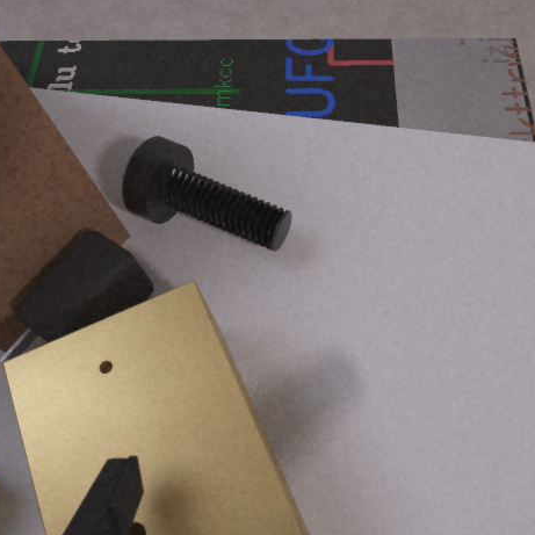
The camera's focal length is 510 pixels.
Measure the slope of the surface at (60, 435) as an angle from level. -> 0°
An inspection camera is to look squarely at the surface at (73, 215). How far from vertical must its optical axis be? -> 90°
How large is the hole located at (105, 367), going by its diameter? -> 4 mm
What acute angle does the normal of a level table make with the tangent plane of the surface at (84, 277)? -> 90°
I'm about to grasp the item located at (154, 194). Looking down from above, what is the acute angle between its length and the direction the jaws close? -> 25°
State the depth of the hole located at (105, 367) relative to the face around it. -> 5 mm
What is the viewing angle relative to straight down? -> 25°
